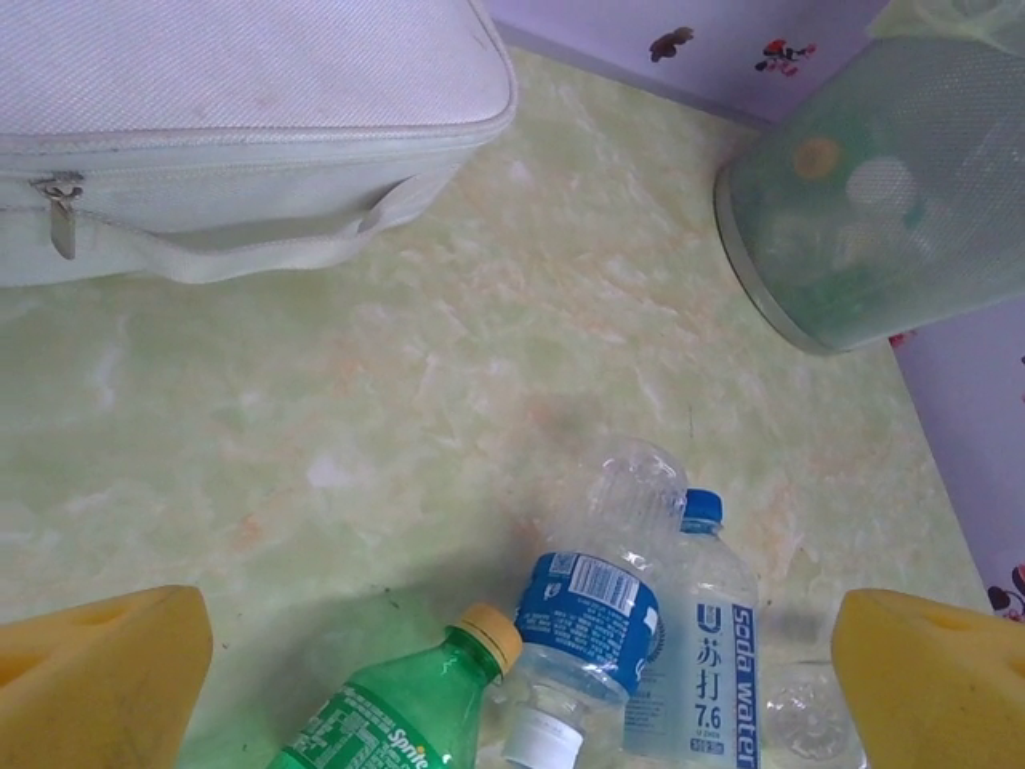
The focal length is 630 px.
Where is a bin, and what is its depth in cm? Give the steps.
Position in the image: (881, 210)
Edge pixels: (846, 66), (928, 323)
Apparent size = √((928 - 846)² + (323 - 66)²) = 270 px
Actual size ≈ 21.0 cm
Distance = focal length × actual size / apparent size = 630 × 21.0 / 270 = 49.0 cm
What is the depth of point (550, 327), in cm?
39.9
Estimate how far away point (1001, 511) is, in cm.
65.4
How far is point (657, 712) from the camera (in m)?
0.307
